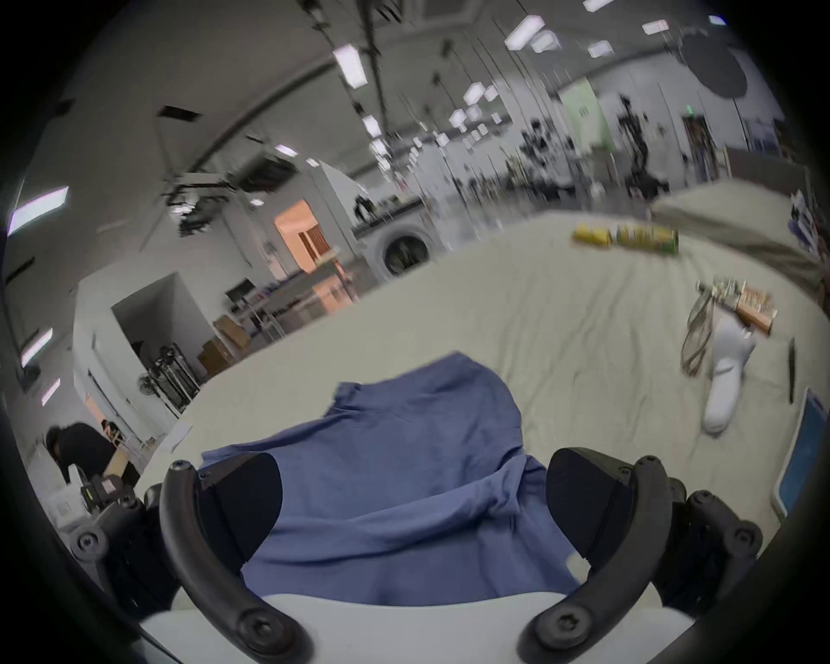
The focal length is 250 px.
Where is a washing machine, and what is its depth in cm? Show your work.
Location: (399, 245)
Edge pixels: (367, 261), (434, 227)
Span in pixels = sqrt((434 - 367)^2 + (261 - 227)^2) = 75 px
Actual span: about 58.4 cm
Depth = focal length * actual span / span in pixels = 250 * 58.4 / 75 = 194.7 cm
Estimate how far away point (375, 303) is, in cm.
81.0
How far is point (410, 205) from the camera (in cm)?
167.2
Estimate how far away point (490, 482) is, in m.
0.19
